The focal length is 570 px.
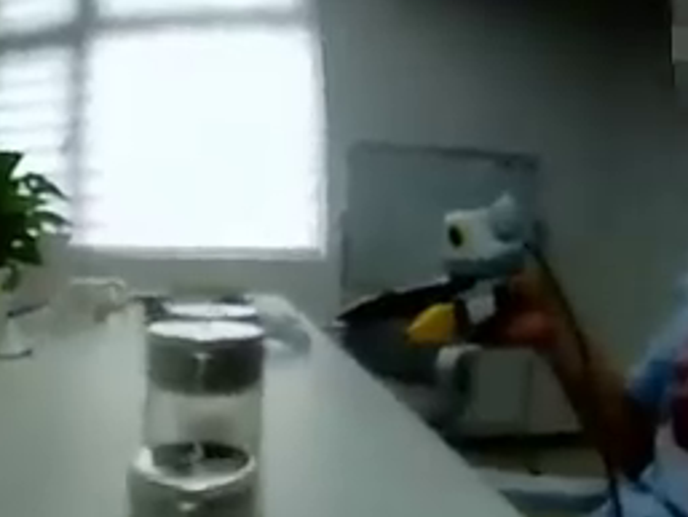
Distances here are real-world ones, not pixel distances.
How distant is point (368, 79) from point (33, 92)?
1.649 metres

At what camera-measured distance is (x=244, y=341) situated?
0.243 meters

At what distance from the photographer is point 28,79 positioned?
7.856ft

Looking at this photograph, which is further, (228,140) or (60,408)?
(228,140)

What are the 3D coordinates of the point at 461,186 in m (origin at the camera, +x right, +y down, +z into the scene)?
(0.512, -0.304, 2.334)

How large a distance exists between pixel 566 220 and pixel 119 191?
2.196 metres

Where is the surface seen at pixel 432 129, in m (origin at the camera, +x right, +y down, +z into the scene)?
(0.441, -0.598, 2.590)

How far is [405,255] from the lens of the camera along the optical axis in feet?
7.474

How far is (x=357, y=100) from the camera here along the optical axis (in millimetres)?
2551

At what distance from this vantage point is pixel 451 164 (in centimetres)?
233.5

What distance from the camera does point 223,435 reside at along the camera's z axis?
0.757 feet

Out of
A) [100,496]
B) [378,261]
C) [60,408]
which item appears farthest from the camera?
[378,261]

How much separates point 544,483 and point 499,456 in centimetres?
221.9

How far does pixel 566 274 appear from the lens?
8.746 feet

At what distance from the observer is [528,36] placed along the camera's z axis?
2.670 m

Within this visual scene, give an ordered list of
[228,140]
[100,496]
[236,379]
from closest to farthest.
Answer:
[236,379], [100,496], [228,140]

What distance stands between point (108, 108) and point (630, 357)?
297.2 centimetres

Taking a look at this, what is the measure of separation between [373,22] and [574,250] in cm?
145.3

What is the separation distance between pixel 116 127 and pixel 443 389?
1929mm

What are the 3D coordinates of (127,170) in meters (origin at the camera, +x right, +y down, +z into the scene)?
(-1.000, -0.432, 2.465)

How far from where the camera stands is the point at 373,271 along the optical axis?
7.410ft

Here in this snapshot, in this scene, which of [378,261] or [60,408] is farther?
[378,261]

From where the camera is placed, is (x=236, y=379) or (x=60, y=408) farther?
(x=60, y=408)
